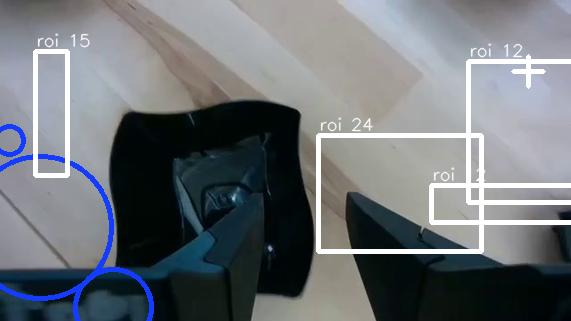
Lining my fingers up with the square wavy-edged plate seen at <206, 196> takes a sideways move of 1.9 inches to the left.
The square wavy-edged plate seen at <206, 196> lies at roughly 5.7 inches from the camera.
